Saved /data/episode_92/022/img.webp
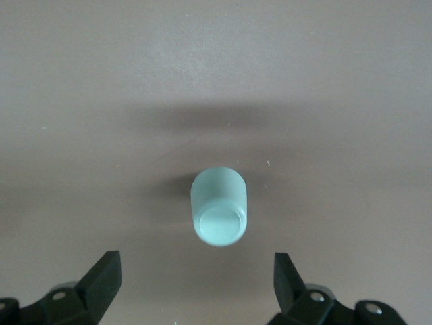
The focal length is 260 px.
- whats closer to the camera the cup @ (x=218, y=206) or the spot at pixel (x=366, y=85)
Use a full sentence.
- Between the cup @ (x=218, y=206) and the spot at pixel (x=366, y=85), the one more in the foreground is the cup @ (x=218, y=206).
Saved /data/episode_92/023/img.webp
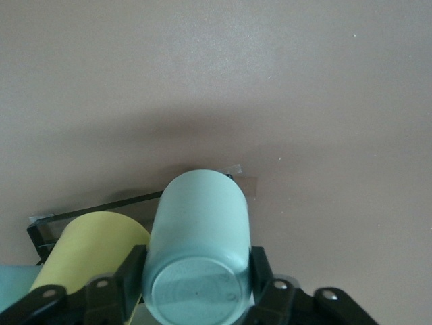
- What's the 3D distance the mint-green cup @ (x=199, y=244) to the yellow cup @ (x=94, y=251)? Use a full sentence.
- Between the mint-green cup @ (x=199, y=244) and the yellow cup @ (x=94, y=251), the distance is 9.1 cm.
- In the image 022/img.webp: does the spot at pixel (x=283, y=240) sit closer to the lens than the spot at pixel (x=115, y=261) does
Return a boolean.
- False
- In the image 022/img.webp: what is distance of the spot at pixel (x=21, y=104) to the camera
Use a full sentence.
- From where the picture was taken, the spot at pixel (x=21, y=104) is about 31.1 cm away.
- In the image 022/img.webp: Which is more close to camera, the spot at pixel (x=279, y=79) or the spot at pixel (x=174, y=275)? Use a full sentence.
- Looking at the spot at pixel (x=279, y=79) and the spot at pixel (x=174, y=275), the camera sits closer to the spot at pixel (x=279, y=79).
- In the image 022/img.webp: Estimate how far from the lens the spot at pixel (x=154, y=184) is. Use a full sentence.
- The camera depth at the spot at pixel (x=154, y=184) is 34.4 cm.
